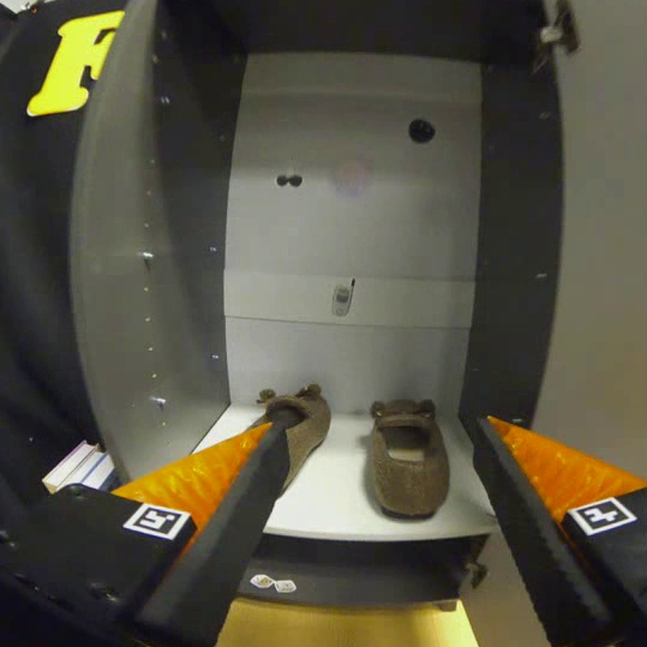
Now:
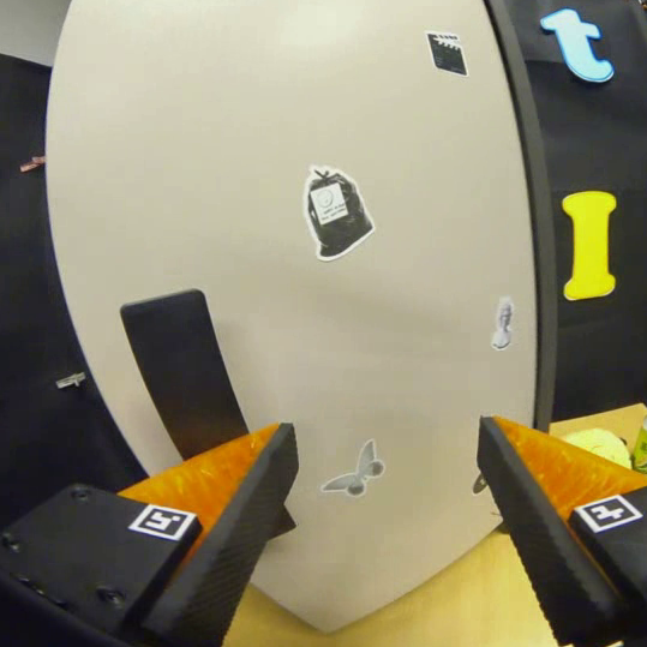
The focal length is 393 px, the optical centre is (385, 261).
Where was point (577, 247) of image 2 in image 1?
hidden
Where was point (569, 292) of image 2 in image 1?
hidden
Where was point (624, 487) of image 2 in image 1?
on the gripper
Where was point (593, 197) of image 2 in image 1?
hidden
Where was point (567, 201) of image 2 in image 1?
hidden
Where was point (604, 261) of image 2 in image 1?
hidden
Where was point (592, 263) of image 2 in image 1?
hidden
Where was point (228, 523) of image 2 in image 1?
on the gripper
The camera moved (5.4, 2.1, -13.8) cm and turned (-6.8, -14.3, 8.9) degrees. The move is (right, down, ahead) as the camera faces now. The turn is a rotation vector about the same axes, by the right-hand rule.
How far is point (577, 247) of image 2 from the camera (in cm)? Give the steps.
Match in image 1: hidden, so can't triangulate
Depth by eye: about 105.4 cm
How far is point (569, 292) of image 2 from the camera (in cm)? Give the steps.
Match in image 1: hidden, so can't triangulate
Depth by eye: about 108.2 cm
